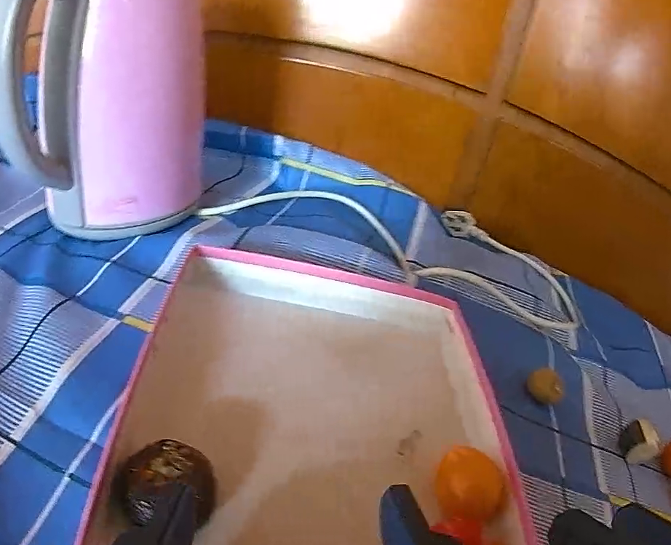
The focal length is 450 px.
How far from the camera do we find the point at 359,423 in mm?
231

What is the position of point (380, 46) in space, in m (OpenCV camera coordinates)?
(0.053, -0.246, 0.437)

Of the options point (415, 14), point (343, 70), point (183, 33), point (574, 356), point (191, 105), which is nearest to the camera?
point (183, 33)

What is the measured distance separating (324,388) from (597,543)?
169 mm

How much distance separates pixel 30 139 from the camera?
0.236 metres

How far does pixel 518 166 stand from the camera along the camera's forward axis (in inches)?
18.57

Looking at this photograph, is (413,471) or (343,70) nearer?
(413,471)

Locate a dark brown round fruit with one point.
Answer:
(167,476)

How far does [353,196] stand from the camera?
481 millimetres

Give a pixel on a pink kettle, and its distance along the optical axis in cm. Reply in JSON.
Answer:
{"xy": [116, 87], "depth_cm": 27.0}

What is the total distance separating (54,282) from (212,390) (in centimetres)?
15.0

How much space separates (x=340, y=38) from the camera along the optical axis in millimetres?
439

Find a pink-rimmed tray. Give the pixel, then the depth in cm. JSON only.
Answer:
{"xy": [327, 284], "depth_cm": 30.1}

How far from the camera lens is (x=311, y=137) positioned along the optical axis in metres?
0.499

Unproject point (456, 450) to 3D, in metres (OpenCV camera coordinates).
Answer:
(0.062, 0.084, 0.202)

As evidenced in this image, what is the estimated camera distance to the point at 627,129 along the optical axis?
0.415 meters

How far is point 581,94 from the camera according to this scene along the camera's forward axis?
41.3 cm

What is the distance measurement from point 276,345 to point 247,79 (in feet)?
1.136

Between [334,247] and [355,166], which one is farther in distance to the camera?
[355,166]

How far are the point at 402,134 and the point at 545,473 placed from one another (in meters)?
0.370
